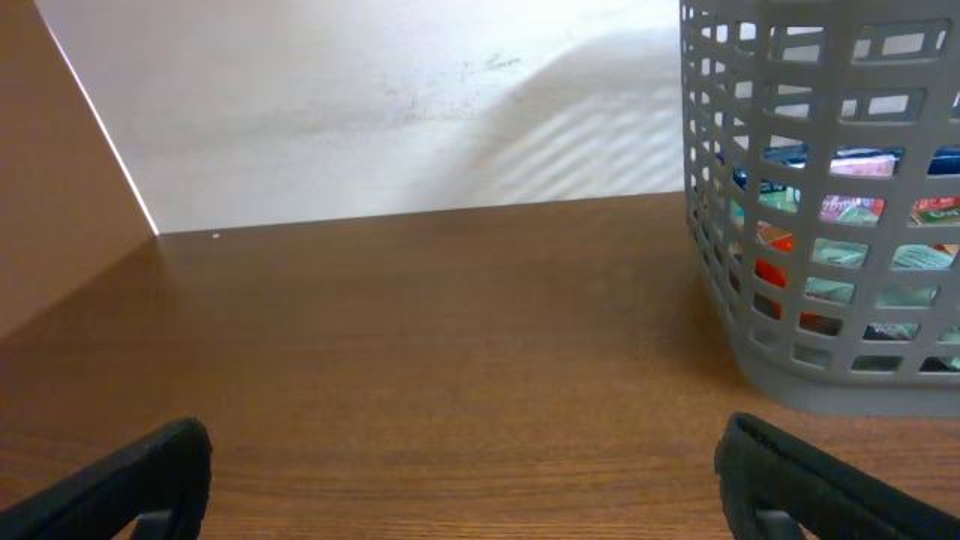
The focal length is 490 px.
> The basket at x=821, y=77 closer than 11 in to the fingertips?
Yes
